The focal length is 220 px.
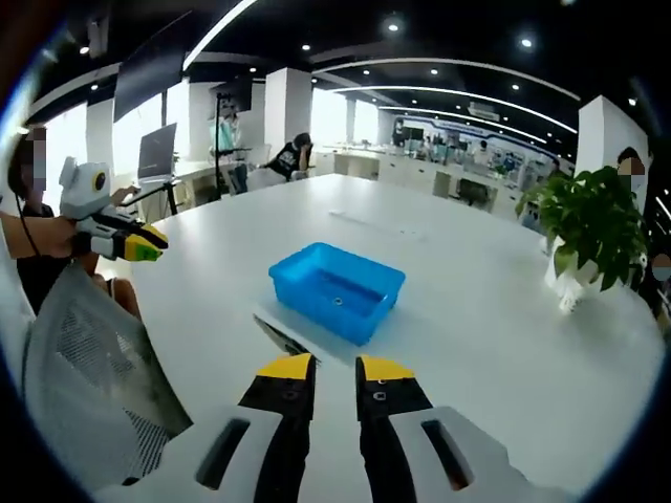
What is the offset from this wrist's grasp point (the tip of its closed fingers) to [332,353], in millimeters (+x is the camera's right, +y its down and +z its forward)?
(-9, 55, 125)

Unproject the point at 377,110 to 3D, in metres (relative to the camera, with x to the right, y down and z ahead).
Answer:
(1.129, -4.028, 5.067)

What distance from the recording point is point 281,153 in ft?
7.737

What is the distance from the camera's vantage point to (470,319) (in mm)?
299

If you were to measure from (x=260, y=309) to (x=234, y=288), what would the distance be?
0.243 ft

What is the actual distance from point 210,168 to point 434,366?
96.36 inches

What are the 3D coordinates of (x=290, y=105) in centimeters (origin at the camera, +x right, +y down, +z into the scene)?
(-87.2, -288.4, 343.8)

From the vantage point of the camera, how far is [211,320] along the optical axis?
0.276m

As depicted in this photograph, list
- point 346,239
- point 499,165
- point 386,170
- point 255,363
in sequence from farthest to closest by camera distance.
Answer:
point 499,165, point 386,170, point 346,239, point 255,363

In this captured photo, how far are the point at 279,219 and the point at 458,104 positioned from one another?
6.104 m

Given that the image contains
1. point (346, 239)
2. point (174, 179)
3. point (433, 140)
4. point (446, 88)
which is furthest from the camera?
point (433, 140)

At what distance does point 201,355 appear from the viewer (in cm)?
22.1

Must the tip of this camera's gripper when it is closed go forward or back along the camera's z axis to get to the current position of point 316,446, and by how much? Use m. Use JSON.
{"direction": "forward", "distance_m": 0.023}

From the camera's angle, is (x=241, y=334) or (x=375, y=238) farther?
(x=375, y=238)

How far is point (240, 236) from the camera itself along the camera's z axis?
1.690 feet

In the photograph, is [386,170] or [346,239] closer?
[346,239]

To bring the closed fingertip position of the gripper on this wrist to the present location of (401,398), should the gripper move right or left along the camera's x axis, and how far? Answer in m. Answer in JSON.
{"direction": "right", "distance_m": 0.020}

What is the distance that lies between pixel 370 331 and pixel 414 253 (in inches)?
11.08

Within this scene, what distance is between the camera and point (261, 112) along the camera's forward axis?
11.654 ft

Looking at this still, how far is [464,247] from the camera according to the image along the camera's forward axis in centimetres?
52.1

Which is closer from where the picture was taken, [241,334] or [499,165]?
[241,334]

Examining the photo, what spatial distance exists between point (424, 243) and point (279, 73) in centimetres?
451.5

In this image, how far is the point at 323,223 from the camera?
60.2cm

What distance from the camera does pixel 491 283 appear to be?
1.259ft

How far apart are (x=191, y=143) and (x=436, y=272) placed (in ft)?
13.962

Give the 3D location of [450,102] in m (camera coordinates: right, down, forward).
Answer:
(2.921, -3.990, 4.122)

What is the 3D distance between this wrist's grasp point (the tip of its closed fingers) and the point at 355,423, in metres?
0.113
